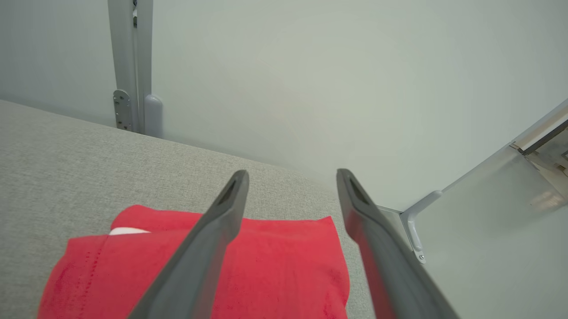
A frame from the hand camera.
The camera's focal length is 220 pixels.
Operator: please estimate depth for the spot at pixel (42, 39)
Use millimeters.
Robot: About 407 millimeters.
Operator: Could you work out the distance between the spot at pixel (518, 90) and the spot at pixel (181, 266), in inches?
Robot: About 31.3 inches.
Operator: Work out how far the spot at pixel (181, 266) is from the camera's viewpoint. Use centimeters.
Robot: About 6.1 centimeters from the camera.
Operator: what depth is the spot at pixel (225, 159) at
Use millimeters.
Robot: About 335 millimeters.
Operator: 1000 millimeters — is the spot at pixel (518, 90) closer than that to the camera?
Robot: Yes.
